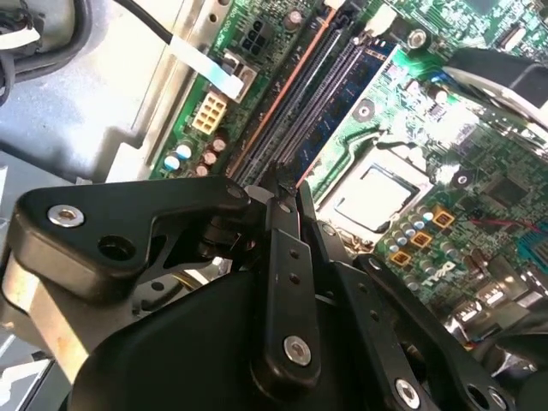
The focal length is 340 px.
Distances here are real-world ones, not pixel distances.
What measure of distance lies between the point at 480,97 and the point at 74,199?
0.147 meters

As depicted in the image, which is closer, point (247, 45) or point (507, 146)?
point (247, 45)

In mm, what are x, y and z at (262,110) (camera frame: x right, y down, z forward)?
(-5, -45, 162)

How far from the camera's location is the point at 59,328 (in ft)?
0.206

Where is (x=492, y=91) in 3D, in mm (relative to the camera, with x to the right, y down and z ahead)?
(76, -39, 115)

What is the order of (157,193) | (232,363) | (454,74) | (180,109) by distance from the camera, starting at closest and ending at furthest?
(232,363), (157,193), (454,74), (180,109)

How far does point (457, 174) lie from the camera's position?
7.64 inches

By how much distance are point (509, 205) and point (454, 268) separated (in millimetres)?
56

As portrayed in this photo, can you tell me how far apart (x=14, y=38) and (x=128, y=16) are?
0.172 feet

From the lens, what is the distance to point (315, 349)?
6.6 centimetres

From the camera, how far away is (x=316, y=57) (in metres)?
0.153

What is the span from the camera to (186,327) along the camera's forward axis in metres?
0.065

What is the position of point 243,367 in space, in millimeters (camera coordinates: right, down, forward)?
(-5, 30, 63)

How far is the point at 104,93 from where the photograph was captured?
0.186m

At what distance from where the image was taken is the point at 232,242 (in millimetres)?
111

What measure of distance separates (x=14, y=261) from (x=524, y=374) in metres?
0.227

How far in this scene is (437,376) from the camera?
8.3 cm

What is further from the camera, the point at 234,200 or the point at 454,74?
the point at 454,74

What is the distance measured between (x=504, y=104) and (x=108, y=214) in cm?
12.9

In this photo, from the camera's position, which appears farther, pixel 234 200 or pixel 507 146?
pixel 507 146

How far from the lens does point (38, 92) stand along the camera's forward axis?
0.185 metres

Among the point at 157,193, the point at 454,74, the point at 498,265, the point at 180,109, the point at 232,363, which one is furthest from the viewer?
the point at 498,265
